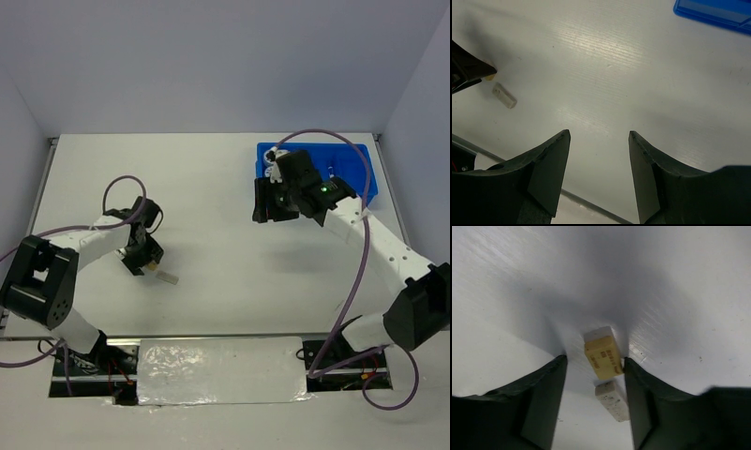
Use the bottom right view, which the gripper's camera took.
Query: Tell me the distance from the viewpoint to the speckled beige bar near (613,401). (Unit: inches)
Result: 6.7 in
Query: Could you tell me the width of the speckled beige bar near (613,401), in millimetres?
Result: 21 mm
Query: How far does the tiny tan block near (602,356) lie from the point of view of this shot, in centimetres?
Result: 13.6 cm
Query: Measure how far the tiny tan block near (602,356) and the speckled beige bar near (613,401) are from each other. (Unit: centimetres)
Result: 5.8 cm
